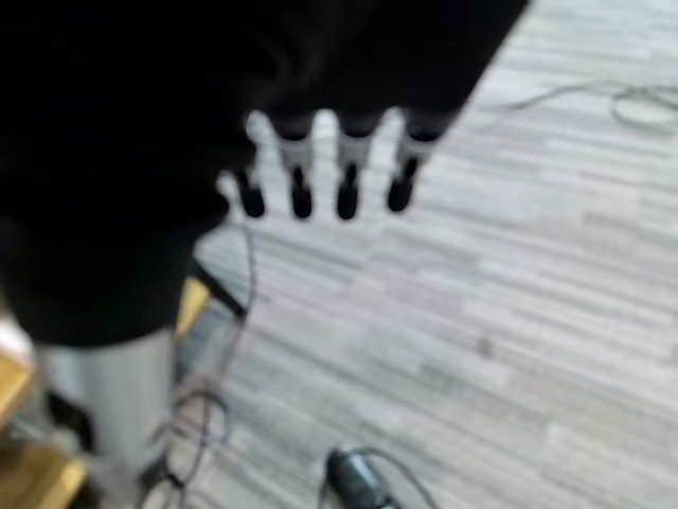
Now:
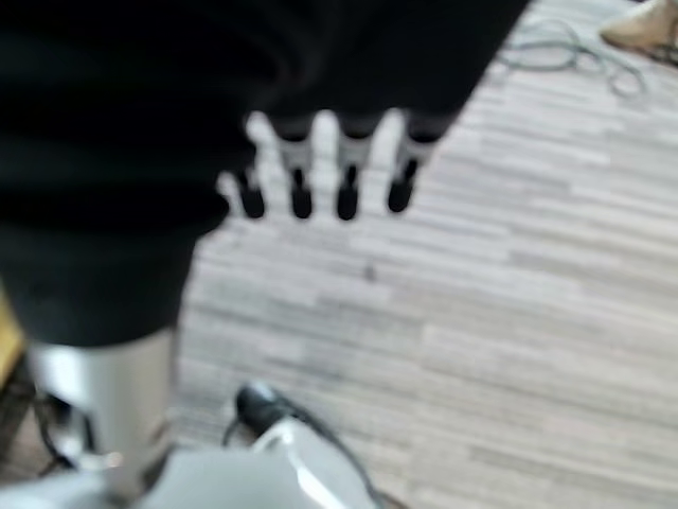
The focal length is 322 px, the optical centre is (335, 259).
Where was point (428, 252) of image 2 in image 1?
[560, 333]
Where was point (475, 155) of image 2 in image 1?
[629, 217]
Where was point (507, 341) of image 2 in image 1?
[660, 466]
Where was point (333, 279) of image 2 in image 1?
[440, 346]
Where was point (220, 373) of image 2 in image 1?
[315, 426]
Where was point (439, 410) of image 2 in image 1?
out of view
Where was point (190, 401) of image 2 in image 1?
[284, 448]
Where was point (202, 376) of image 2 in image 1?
[298, 425]
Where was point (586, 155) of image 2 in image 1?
out of view
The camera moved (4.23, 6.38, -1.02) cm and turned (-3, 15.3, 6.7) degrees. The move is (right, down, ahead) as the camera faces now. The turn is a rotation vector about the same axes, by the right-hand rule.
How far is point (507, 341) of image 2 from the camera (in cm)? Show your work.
Match in image 1: (660, 466)
Lens distortion: too large to triangulate
Depth by eye ≈ 50.9 cm
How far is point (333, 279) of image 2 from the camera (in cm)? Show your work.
Match in image 1: (440, 346)
Lens distortion: small
Corrected for the turn = (440, 346) rotated by (3, -15.3, -6.7) degrees = (358, 317)
Disparity in y = 317 - 279 = 38 px
Pixels from centre = 317 - 259 = 58 px
Depth = (focal length · move down - pixels from centre · move ahead) / disparity = (322 · 6.38 - 58 · (-1.02)) / 38 = (2054.36 - (-59.16)) / 38 = 2113.52 / 38 = 55.6 cm
